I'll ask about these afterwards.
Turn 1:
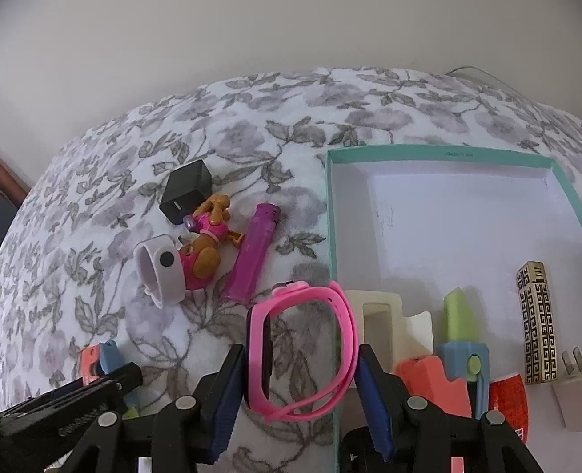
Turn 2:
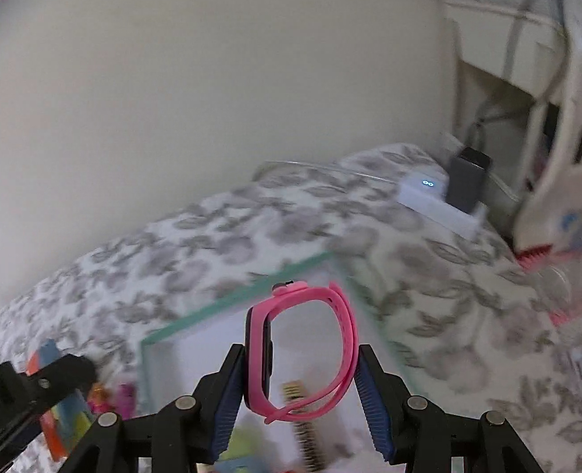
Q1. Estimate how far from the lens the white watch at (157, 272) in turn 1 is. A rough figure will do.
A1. 16 cm.

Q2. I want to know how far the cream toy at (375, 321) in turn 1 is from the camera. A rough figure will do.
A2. 13 cm.

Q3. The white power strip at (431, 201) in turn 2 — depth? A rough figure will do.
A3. 30 cm.

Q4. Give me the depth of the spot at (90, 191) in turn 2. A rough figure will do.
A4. 41 cm.

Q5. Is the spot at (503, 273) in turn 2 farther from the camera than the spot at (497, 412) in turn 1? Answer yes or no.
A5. Yes.

